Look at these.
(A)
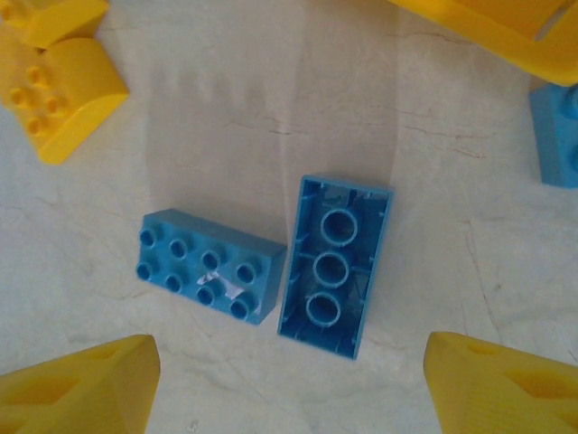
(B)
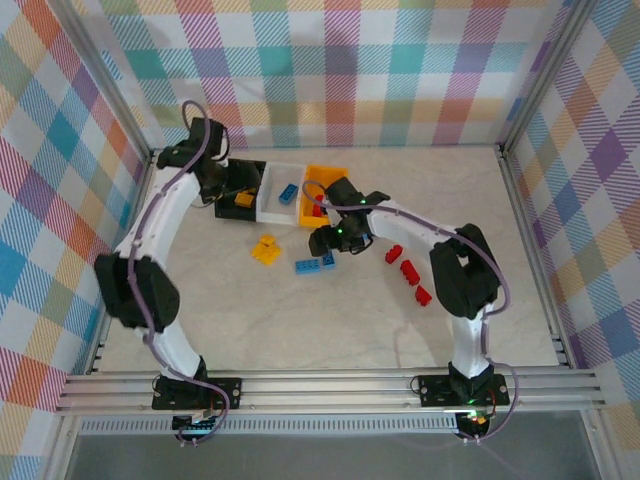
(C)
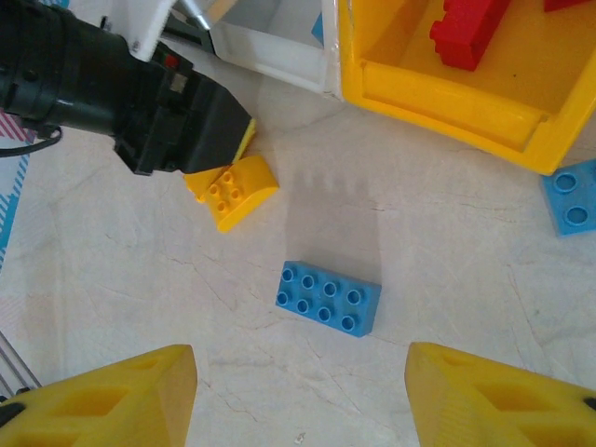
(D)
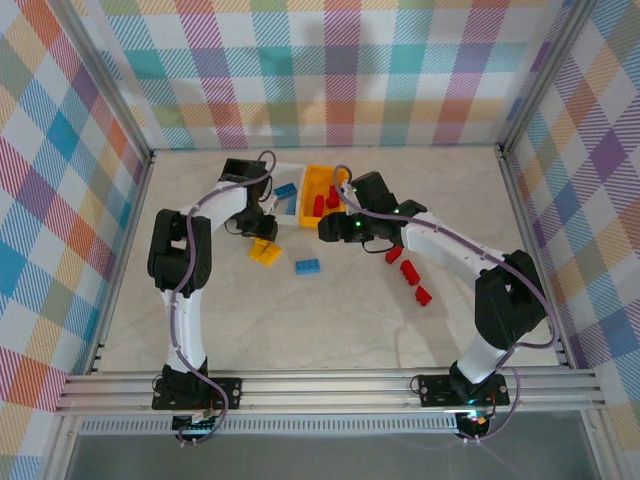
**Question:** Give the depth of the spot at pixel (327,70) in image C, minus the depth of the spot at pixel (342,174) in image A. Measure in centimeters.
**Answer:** 7.0 cm

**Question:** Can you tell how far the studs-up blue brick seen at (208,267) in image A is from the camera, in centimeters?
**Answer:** approximately 14.5 cm

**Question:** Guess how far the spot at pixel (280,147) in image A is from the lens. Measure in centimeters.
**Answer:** approximately 14.9 cm

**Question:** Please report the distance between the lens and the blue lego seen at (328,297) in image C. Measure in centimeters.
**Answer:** approximately 22.9 cm

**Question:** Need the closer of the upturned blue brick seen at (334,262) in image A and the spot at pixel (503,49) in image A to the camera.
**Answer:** the spot at pixel (503,49) in image A

